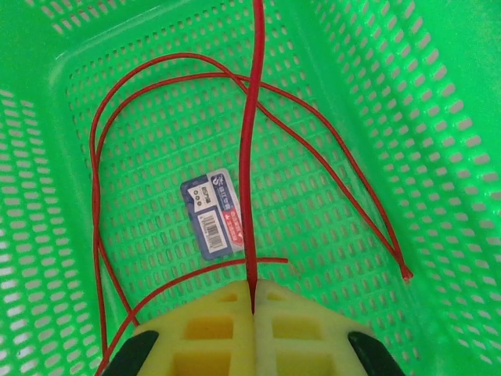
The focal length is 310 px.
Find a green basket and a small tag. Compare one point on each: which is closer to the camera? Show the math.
Green basket: at (402, 74), depth ~ 13.9 cm
Small tag: at (209, 196), depth ~ 20.4 cm
Comparison: 13.9 < 20.4
Closer to the camera: green basket
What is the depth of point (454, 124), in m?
0.120
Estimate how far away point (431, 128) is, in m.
0.134
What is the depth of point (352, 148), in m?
0.191
